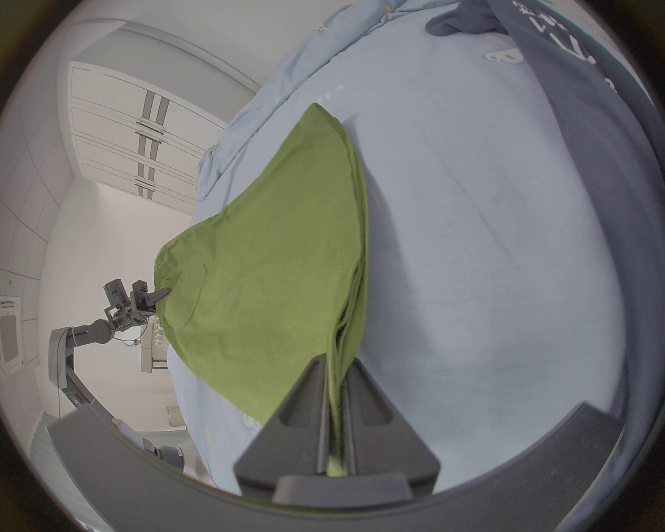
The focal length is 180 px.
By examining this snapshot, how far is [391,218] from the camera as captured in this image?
0.10 m

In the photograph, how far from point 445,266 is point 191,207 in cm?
252.1

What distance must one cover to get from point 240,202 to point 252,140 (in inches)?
13.63

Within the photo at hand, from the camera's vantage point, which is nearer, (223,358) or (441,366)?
(441,366)

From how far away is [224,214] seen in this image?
0.809 feet

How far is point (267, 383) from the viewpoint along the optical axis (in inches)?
4.34

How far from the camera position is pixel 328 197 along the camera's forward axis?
126mm

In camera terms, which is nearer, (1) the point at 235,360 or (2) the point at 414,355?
(2) the point at 414,355

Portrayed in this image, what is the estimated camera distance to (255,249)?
174mm

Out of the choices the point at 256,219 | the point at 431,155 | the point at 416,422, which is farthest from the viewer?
the point at 256,219

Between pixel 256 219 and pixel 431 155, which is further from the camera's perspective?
pixel 256 219

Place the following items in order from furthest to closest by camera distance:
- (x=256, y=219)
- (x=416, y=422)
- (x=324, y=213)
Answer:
(x=256, y=219) → (x=324, y=213) → (x=416, y=422)

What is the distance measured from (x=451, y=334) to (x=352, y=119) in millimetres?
195

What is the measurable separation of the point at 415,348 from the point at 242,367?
13.3cm

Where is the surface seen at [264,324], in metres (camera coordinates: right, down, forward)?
(-0.054, 0.046, 0.133)

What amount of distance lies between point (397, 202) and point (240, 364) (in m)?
0.17

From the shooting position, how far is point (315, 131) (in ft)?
0.46

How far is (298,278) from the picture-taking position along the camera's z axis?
0.409 feet

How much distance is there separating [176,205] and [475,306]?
2.61m

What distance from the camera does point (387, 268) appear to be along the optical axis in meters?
0.09

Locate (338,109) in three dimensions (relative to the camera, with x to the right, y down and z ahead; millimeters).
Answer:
(7, -183, 169)

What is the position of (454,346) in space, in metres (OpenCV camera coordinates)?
(0.052, 0.034, 0.064)

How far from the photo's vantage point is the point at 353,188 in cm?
11.0
